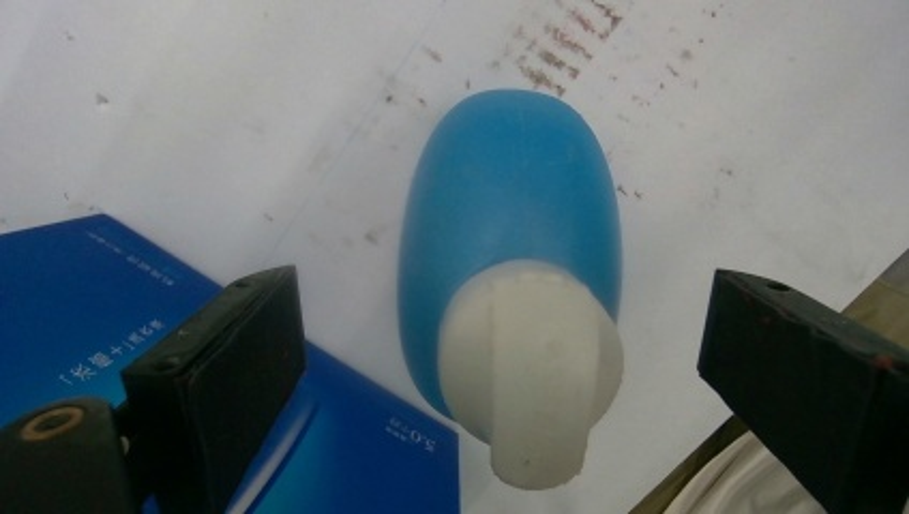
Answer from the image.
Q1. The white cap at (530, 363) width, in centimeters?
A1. It measures about 3.2 cm.

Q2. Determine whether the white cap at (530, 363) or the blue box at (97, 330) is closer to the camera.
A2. The white cap is closer.

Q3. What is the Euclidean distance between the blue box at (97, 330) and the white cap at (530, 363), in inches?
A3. Close to 8.0 in.

